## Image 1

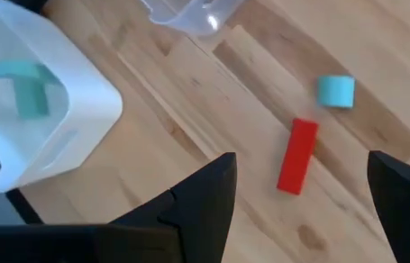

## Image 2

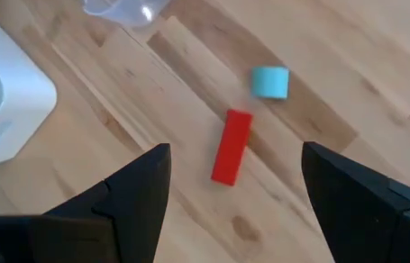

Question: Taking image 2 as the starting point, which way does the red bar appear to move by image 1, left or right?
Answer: Right.

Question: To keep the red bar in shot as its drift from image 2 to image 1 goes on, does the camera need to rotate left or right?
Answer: Right.

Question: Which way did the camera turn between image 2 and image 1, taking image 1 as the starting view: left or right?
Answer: Right.

